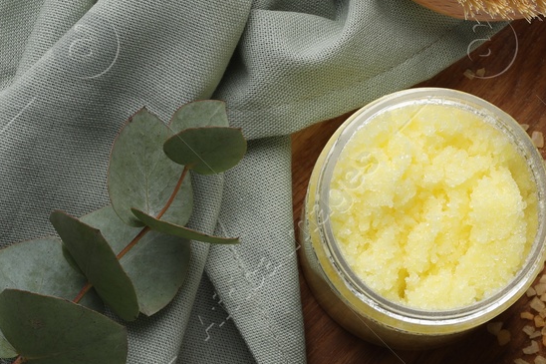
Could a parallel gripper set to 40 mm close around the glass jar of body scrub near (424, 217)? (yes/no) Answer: No.
